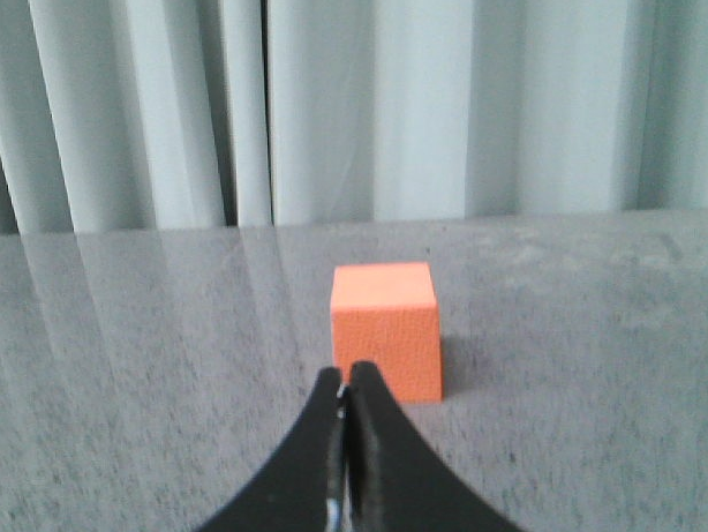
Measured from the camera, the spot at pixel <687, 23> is 594 mm away.
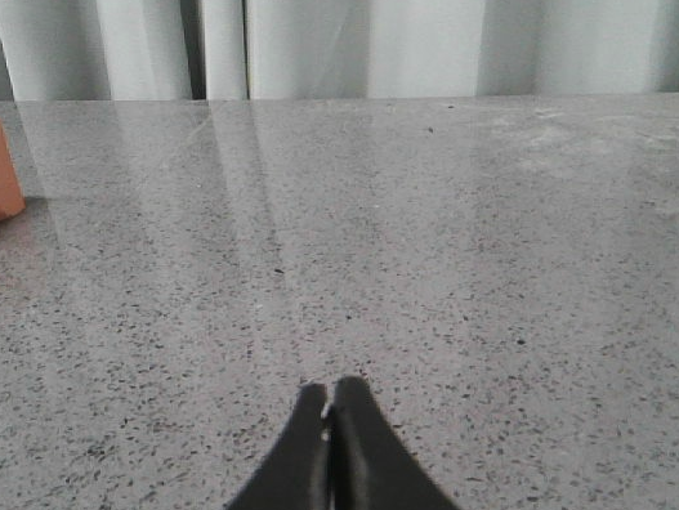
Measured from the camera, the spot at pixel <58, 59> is 673 mm away.
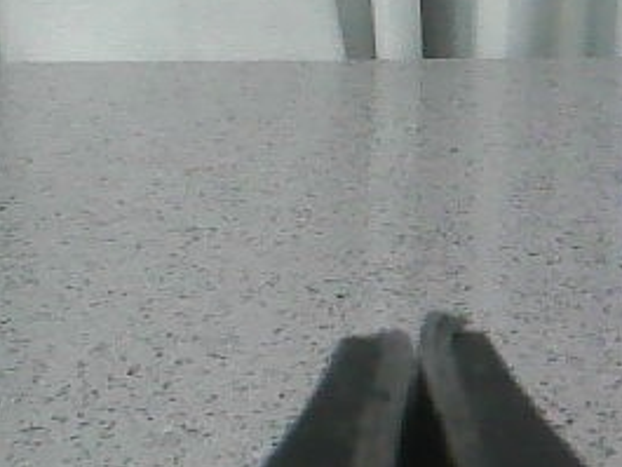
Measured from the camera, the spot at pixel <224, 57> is 663 mm away.
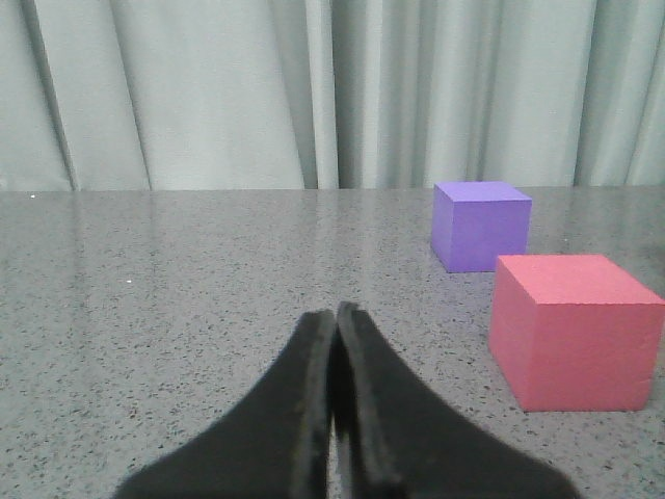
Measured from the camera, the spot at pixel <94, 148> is 630 mm away.
